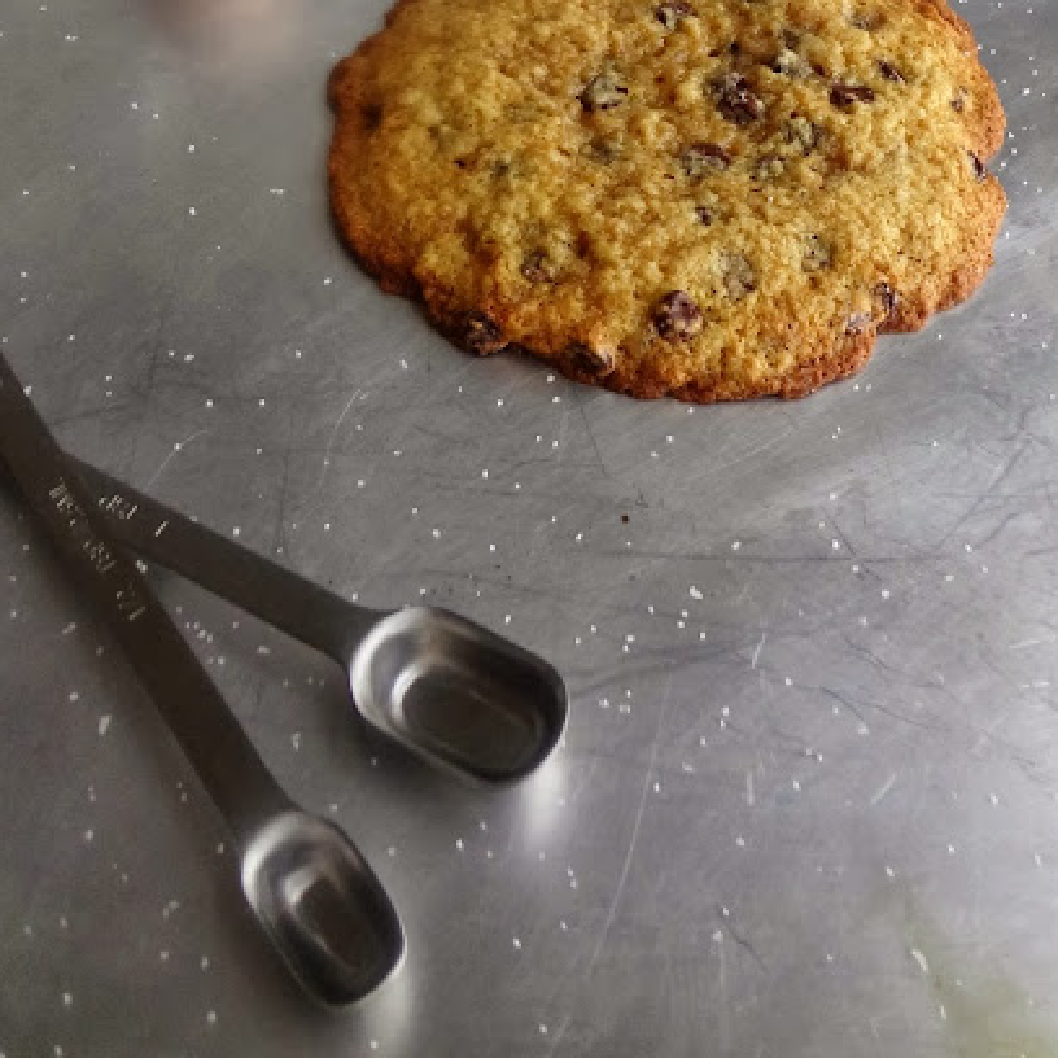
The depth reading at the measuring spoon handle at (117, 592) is 38.8 cm.
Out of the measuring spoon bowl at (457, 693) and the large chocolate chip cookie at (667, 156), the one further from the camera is the large chocolate chip cookie.
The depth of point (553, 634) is 39.6 cm.
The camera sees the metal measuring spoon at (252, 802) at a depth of 36.5 cm.
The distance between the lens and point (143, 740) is 38.0 cm.
